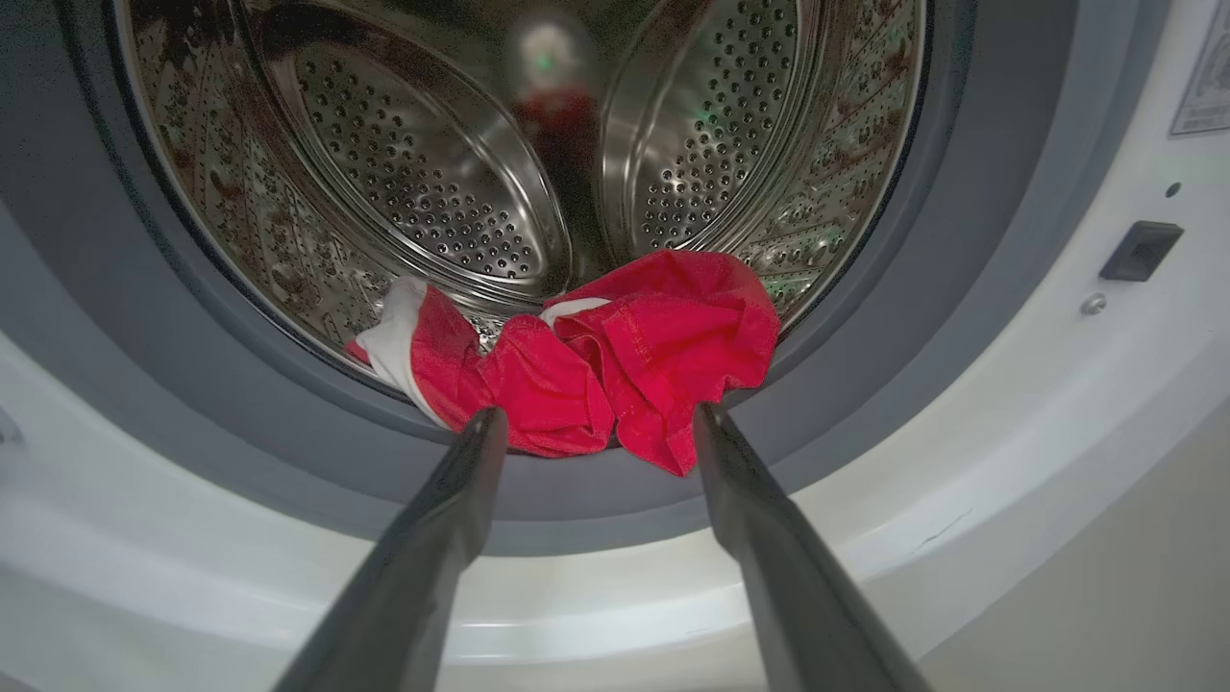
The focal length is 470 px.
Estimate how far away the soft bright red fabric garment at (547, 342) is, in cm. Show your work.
Real size ≈ 19.9 cm
Opposite edges: (416, 323), (765, 374)
Apparent size = √((765 − 416)² + (374 − 323)²) = 353 px
Distance = focal length × real size ÷ apparent size = 470 × 19.9 ÷ 353 = 26.5 cm
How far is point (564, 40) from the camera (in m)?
0.399
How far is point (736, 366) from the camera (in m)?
0.258
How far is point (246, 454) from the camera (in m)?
0.175
